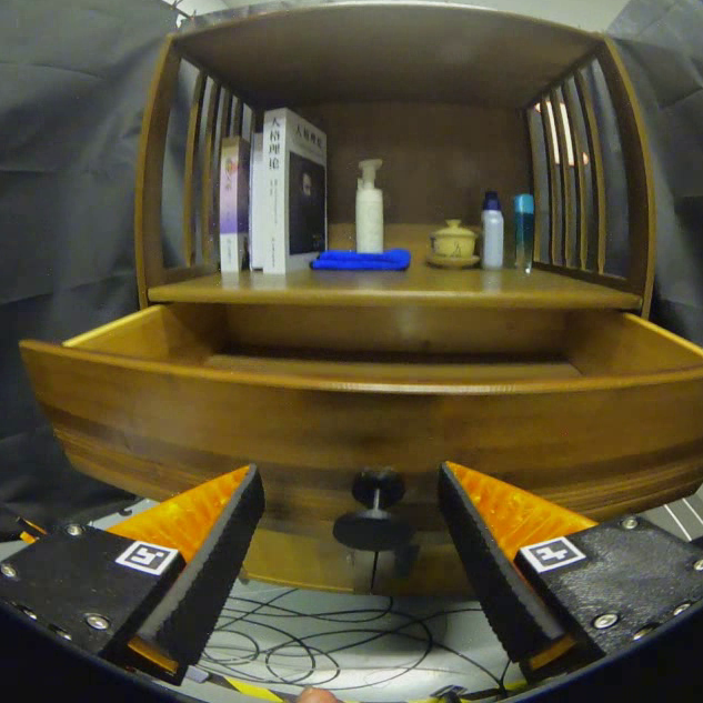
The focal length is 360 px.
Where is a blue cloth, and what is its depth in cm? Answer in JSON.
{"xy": [334, 260], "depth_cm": 52.4}
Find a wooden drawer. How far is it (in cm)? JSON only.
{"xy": [572, 401], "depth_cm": 14.8}
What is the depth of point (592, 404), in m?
0.147
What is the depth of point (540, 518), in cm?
8.7
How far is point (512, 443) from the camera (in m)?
0.161
